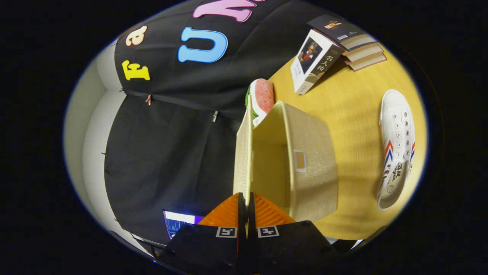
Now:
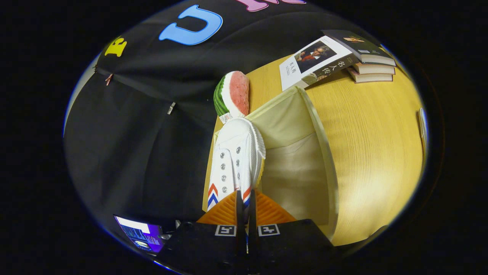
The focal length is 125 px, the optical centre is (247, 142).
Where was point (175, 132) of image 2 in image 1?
[222, 136]
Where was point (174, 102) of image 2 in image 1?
[216, 111]
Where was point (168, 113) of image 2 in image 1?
[213, 120]
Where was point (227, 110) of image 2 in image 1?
[257, 115]
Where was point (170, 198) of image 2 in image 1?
[221, 192]
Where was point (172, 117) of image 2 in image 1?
[217, 123]
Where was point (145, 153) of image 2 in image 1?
[198, 156]
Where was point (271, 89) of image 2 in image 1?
[289, 92]
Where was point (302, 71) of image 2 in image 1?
[304, 72]
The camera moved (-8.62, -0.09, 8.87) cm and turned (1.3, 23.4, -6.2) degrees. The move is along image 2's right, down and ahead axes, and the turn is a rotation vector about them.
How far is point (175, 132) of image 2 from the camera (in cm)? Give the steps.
Same point in image 1: (222, 136)
Lens distortion: too large to triangulate
Estimated depth ≈ 79.2 cm
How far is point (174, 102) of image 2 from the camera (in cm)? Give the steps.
Same point in image 1: (216, 111)
Lens distortion: too large to triangulate
Estimated depth ≈ 81.7 cm
